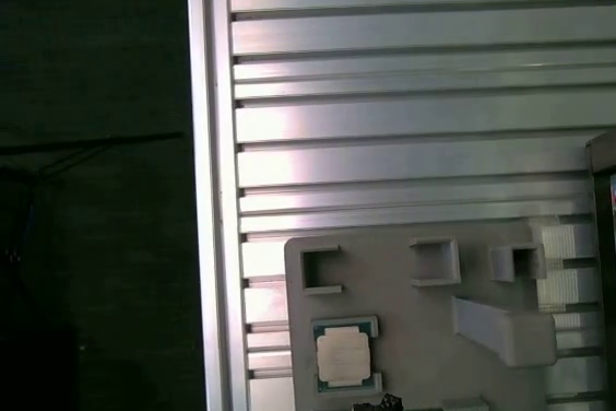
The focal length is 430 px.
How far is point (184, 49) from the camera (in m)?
1.23
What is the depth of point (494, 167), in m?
0.39
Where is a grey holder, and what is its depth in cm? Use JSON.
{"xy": [520, 336], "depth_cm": 23.6}
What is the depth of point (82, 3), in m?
1.24
